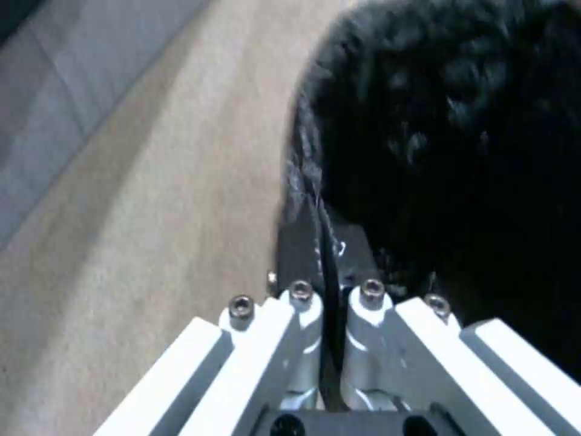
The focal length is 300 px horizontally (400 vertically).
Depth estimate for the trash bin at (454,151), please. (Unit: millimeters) The trash bin at (454,151) appears at a camera distance of 222 mm.
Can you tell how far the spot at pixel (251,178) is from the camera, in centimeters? Looking through the camera, the spot at pixel (251,178) is about 48.8 cm away.
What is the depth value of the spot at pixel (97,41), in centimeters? Seen from the camera, the spot at pixel (97,41) lies at a depth of 46.7 cm.
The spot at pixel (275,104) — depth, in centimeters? From the lens, the spot at pixel (275,104) is about 55.9 cm away.
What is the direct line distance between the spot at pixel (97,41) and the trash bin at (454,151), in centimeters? Measured point to point, the spot at pixel (97,41) and the trash bin at (454,151) are 52.6 cm apart.
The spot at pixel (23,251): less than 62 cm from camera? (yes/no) Yes.
